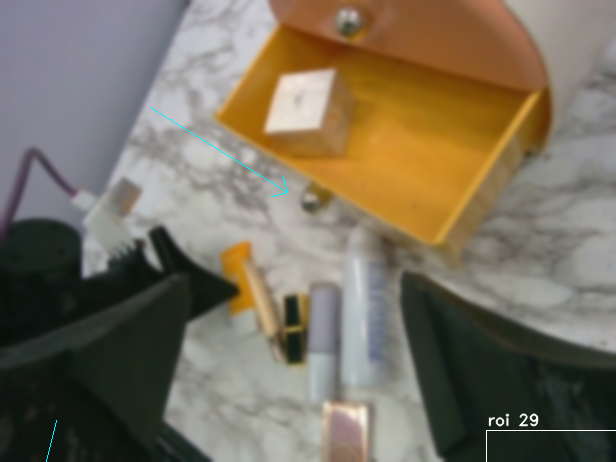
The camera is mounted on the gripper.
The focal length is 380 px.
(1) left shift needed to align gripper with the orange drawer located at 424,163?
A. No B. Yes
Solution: A.
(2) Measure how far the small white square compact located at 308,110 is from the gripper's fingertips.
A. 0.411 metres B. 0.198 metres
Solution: B.
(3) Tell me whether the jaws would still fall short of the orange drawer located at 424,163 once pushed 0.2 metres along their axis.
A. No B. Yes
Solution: A.
